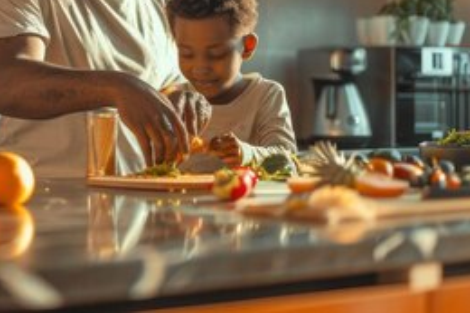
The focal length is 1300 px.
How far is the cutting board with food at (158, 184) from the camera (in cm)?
182.4
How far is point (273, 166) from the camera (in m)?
1.99
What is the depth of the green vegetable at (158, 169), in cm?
190.1
